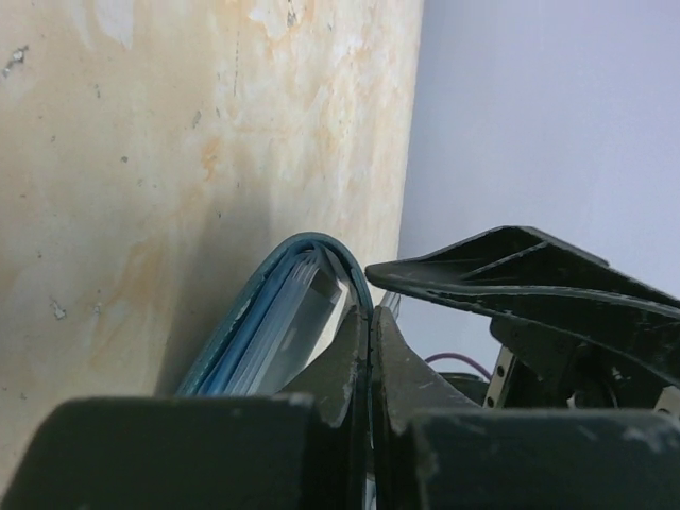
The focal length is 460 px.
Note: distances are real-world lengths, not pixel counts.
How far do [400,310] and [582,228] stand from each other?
32.2 cm

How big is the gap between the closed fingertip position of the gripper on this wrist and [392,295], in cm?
55.7

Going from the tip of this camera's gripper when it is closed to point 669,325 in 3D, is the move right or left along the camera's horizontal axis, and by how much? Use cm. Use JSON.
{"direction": "right", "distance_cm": 9.7}

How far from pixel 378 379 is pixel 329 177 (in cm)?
22.5

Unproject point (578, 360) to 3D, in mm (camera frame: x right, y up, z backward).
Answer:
(103, -46, -191)

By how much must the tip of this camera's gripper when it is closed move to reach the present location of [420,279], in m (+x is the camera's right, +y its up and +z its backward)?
(0.022, 0.010, -0.031)

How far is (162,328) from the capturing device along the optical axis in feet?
0.482

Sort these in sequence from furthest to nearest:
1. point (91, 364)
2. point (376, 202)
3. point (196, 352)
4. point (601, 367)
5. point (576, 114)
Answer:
point (576, 114)
point (376, 202)
point (601, 367)
point (196, 352)
point (91, 364)

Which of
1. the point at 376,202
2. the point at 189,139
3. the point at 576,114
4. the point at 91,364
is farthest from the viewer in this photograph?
the point at 576,114

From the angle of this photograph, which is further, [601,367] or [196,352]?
[601,367]

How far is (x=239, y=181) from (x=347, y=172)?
0.549 ft

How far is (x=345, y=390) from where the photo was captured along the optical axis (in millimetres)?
79

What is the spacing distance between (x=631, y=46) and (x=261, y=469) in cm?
75.3

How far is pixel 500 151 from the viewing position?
2.221 feet

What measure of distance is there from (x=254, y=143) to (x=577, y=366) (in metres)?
0.167

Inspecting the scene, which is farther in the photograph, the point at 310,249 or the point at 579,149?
the point at 579,149

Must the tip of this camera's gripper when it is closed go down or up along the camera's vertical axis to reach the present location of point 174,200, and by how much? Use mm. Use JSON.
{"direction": "up", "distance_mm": 36}

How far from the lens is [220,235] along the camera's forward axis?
0.571 feet

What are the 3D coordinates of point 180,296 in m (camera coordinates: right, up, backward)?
(-0.052, -0.014, -0.154)

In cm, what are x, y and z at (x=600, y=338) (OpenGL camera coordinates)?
(9.2, -3.0, -15.6)

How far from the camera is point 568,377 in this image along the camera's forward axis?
193 mm

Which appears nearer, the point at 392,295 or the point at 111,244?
the point at 111,244

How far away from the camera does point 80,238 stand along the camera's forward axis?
0.364 feet

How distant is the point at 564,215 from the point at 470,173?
15.6 cm

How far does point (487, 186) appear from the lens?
69.6 cm

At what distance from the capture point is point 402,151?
59.0 cm

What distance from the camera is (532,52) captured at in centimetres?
63.0
